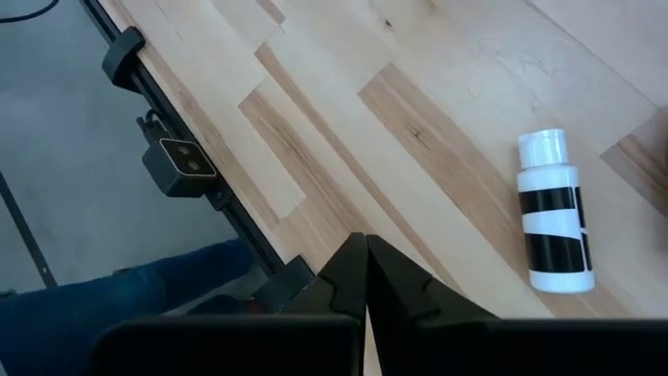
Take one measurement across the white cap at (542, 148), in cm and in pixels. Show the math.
Actual span ≈ 2.1 cm
Edge pixels: (540, 131), (545, 164)
Span in the image = √((545 - 540)² + (164 - 131)²) = 33 px
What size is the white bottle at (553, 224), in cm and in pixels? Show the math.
Actual span ≈ 9.8 cm
Edge pixels: (539, 132), (564, 293)
Span in the image = √((564 - 539)² + (293 - 132)²) = 163 px
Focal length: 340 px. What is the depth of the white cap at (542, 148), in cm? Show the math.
Depth = focal length × actual span / span in the image = 340 × 2.1 / 33 = 21.6 cm
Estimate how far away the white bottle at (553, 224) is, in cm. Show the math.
Depth = focal length × actual span / span in the image = 340 × 9.8 / 163 = 20.4 cm
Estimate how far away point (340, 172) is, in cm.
28.1
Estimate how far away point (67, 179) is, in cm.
161.7
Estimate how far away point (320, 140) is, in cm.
28.8
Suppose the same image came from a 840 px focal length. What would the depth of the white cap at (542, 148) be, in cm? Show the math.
Depth = focal length × actual span / span in the image = 840 × 2.1 / 33 = 53.5 cm
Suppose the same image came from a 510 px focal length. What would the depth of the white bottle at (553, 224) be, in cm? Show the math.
Depth = focal length × actual span / span in the image = 510 × 9.8 / 163 = 30.7 cm
